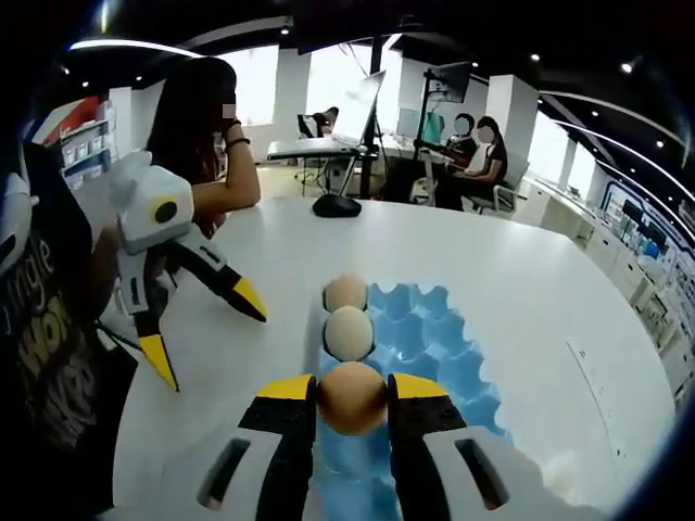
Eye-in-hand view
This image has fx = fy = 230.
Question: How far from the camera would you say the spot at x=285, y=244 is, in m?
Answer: That's 0.358 m.

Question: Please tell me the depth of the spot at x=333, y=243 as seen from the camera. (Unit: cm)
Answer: Somewhere near 37.2 cm.

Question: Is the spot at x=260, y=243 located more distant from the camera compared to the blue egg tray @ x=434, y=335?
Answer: yes

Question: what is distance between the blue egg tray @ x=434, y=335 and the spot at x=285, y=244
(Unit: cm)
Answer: Best guess: 26.4 cm.

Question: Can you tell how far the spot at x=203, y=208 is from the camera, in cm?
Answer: About 40.0 cm.

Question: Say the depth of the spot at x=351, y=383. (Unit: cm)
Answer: 10.2 cm.

